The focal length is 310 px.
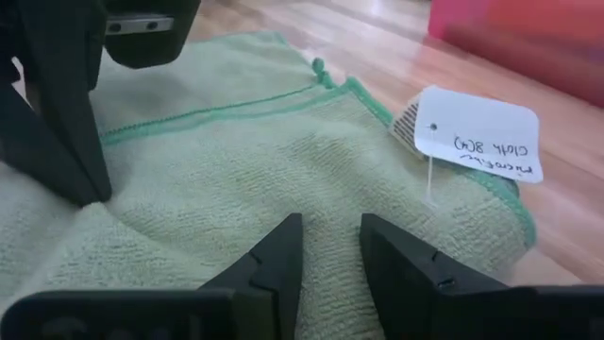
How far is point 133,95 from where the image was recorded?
17.9cm

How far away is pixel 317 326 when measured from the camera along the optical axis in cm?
8.7

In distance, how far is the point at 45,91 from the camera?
10.3cm

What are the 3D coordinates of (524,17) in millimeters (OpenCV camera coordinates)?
(192, -134, 263)

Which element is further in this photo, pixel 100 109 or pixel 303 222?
pixel 100 109

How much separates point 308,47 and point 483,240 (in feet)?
0.68

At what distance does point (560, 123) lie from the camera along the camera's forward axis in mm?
189

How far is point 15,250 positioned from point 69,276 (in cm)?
2.5

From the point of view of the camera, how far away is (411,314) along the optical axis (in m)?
0.07

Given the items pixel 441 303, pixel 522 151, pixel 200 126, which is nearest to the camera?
pixel 441 303

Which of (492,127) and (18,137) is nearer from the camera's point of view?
(18,137)

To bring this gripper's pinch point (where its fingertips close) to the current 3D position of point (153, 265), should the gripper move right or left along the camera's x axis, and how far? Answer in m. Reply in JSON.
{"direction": "left", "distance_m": 0.058}

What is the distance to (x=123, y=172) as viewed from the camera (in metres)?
0.13

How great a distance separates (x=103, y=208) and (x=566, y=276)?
166 mm

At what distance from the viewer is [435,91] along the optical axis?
0.456 ft

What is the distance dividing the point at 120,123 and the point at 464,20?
1.085ft

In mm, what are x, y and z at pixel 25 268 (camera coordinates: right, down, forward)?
(-88, 31, 96)

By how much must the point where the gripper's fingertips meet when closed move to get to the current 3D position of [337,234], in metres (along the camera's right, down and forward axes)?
(0.002, 0.004, 0.000)

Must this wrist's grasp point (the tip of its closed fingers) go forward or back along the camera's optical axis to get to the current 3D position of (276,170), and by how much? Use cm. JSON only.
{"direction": "forward", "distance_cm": 2.3}

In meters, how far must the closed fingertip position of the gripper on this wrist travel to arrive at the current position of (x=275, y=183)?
0.03

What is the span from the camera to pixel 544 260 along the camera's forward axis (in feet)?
0.36

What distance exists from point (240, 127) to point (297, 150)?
0.124 ft

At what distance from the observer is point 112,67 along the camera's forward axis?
0.657 feet

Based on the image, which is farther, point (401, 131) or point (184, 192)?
point (401, 131)

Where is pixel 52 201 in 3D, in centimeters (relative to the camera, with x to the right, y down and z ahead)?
(-9.4, 1.1, 11.3)

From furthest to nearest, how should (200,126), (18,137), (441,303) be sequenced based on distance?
(200,126)
(18,137)
(441,303)

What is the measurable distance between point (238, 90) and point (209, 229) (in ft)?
0.36
